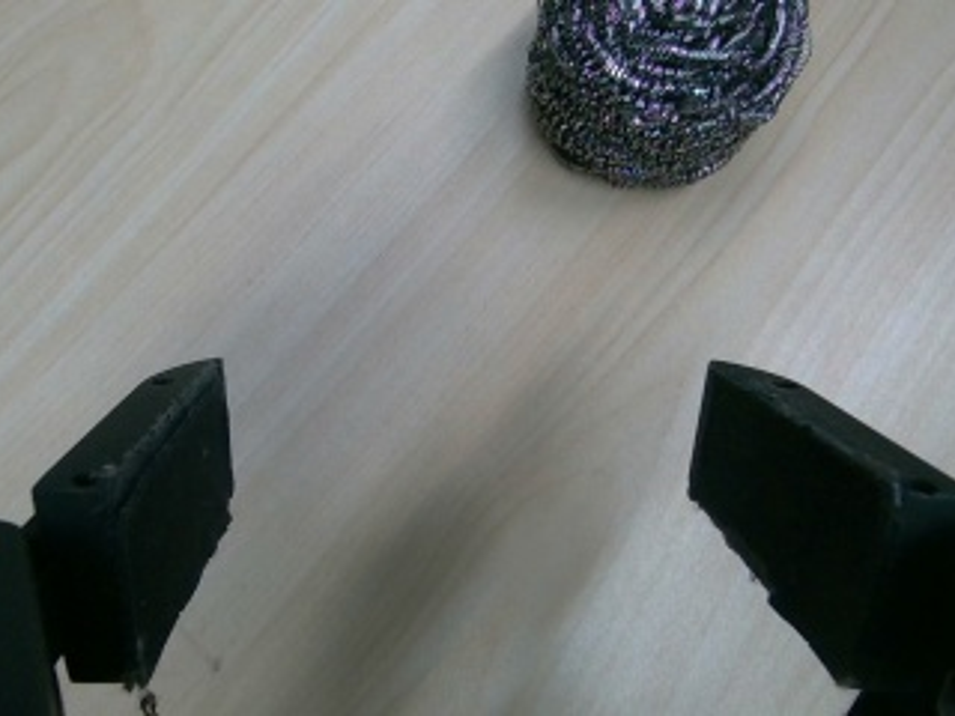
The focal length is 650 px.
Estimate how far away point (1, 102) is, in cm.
17.9
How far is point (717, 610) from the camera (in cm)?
14.3
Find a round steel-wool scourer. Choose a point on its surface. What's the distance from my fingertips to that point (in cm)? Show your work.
Where the fingertips would meet: at (461, 401), depth ≈ 11.4 cm
Round steel-wool scourer: at (664, 76), depth ≈ 13.3 cm
Forward = object depth - fingertip depth = 13.3 - 11.4 = 1.9 cm
Right of the fingertips ≈ 4.4 cm
Down from the fingertips ≈ -6.6 cm
Total distance = √(forward² + right² + down²) = √(1.9² + 4.4² + (-6.6)²) = 8.2 cm
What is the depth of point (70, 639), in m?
0.069
